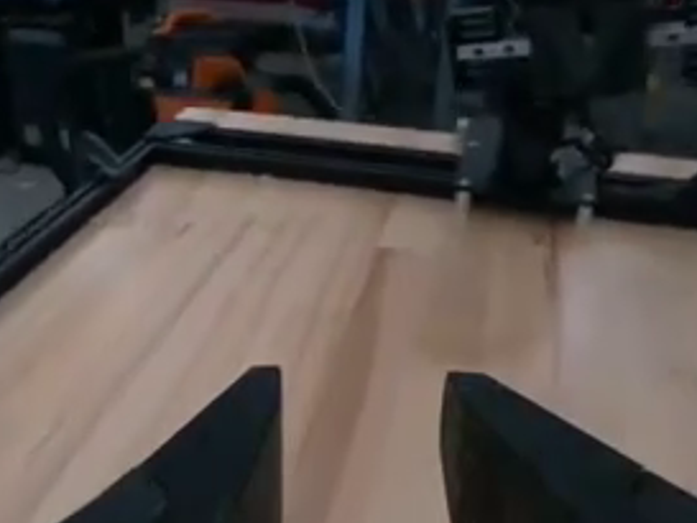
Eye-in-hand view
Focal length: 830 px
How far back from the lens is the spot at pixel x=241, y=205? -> roughly 29.6 inches
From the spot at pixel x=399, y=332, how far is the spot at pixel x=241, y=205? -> roughly 9.5 inches
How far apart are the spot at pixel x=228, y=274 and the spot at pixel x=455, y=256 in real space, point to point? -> roughly 7.3 inches
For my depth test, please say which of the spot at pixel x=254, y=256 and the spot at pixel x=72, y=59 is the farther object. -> the spot at pixel x=72, y=59
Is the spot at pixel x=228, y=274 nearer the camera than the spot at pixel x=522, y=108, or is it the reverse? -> the spot at pixel x=228, y=274
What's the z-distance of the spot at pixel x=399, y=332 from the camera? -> roughly 22.7 inches
